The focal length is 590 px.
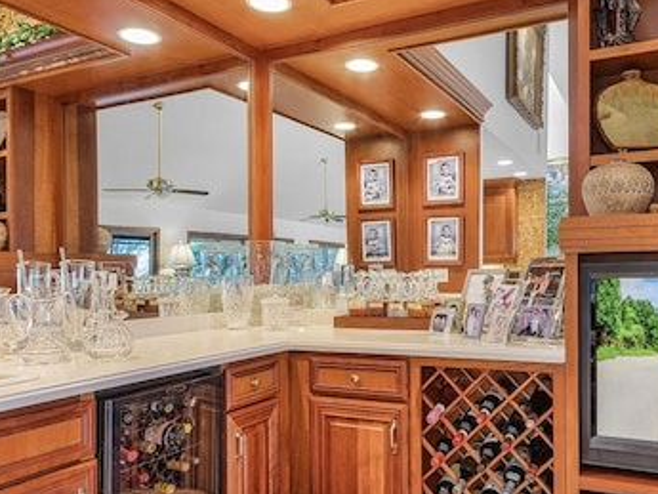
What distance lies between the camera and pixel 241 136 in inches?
123

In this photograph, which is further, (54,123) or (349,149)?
(349,149)

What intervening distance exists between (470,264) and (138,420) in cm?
192

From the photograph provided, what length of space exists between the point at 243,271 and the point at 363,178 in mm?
877

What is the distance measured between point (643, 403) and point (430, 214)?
1681 millimetres

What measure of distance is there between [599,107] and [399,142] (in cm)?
142

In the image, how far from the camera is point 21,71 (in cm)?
229

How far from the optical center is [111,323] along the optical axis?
2.03 meters

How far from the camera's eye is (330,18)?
2691mm

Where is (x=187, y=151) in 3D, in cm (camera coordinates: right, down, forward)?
(-63, -43, 282)

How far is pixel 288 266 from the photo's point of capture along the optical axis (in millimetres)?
3174

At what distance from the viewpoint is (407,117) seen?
334 cm

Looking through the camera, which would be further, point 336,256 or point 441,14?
point 336,256

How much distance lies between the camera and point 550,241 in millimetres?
2766

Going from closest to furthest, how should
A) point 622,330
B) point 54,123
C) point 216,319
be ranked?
1. point 622,330
2. point 54,123
3. point 216,319

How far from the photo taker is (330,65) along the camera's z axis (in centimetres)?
309

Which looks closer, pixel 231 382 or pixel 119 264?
pixel 231 382

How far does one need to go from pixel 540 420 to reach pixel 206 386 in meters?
1.15

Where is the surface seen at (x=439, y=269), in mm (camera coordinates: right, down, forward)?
(605, 125, 3126)

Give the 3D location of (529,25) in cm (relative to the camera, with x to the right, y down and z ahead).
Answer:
(88, -97, 251)

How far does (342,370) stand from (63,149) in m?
1.34

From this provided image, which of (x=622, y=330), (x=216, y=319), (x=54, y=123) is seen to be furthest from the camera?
(x=216, y=319)

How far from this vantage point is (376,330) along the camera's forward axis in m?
2.76
